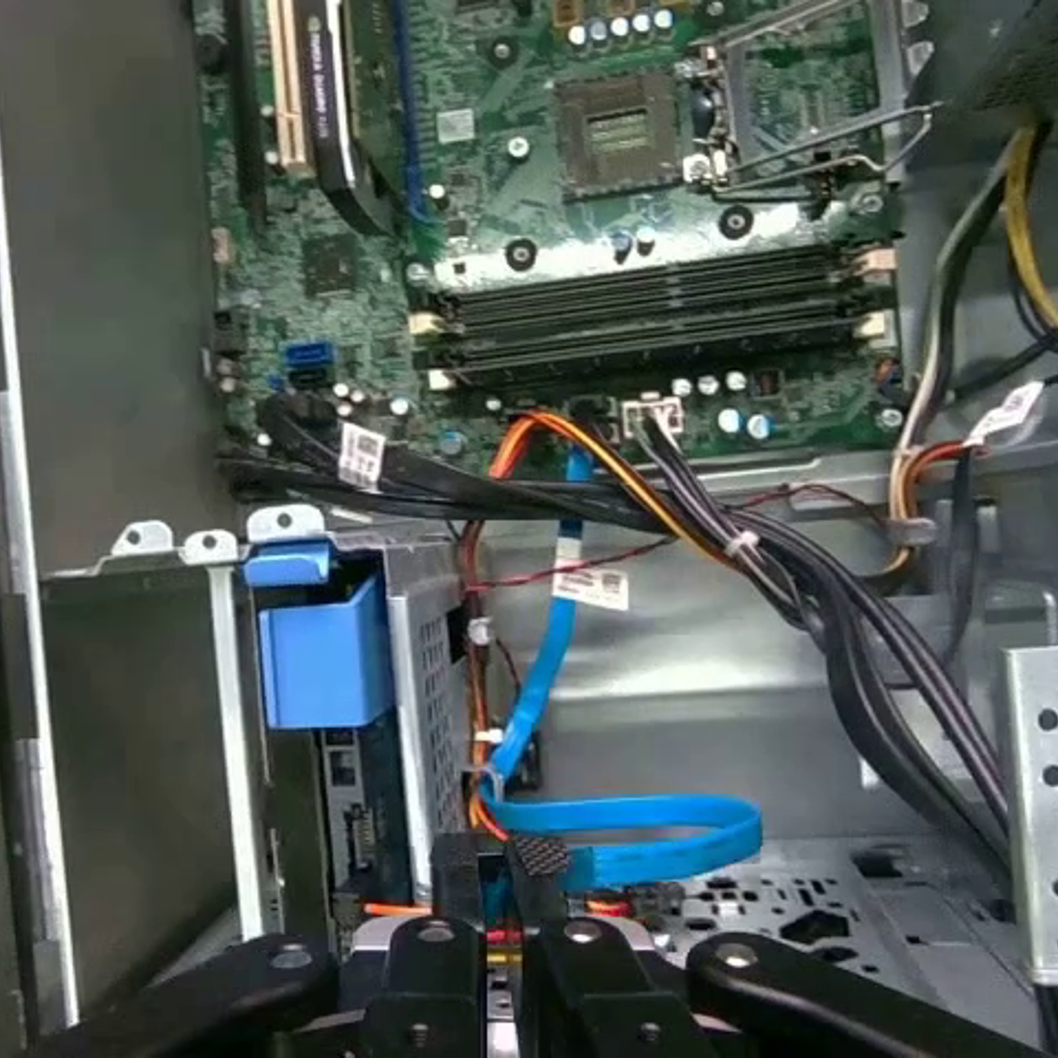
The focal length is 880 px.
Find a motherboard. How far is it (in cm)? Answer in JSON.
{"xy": [607, 210], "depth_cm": 31.3}
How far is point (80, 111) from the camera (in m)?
0.243
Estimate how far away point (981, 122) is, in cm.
26.8
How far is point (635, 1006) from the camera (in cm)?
9.4
